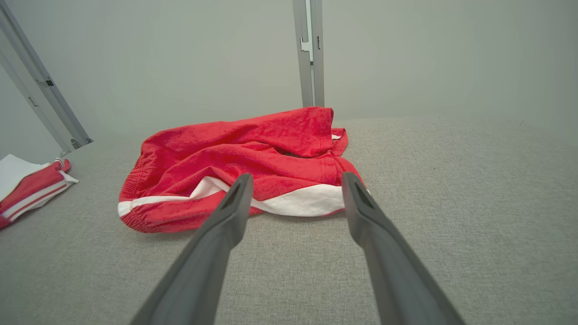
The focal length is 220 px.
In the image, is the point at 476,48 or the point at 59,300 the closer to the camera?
the point at 59,300

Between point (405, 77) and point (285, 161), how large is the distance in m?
0.60

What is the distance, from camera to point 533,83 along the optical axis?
0.63 meters

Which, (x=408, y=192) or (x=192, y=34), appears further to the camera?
(x=192, y=34)

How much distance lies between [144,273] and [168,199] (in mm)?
79

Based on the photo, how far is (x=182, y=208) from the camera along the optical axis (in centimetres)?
24.6

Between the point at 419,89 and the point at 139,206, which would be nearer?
the point at 139,206

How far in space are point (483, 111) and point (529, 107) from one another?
0.450 feet

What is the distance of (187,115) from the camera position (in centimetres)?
85.6

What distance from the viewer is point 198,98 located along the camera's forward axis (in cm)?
81.1

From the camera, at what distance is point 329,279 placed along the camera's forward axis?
0.659 feet

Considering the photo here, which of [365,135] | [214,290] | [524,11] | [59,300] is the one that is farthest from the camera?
[524,11]

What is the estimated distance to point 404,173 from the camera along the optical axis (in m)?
0.30

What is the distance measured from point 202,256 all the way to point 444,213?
0.26 metres

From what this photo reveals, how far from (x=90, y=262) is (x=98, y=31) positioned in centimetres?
84.4

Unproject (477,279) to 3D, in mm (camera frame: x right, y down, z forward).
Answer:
(163, 103, 186)

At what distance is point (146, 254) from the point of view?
24.4 cm

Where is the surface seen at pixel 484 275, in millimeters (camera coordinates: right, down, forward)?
(171, 100, 187)

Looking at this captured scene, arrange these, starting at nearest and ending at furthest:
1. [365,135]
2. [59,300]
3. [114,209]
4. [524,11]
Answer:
[59,300]
[114,209]
[365,135]
[524,11]

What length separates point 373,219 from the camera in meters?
0.08

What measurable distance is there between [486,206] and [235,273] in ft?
0.92

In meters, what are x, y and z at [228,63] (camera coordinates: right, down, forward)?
(-0.198, -0.323, 0.732)

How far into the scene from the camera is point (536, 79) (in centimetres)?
62.1
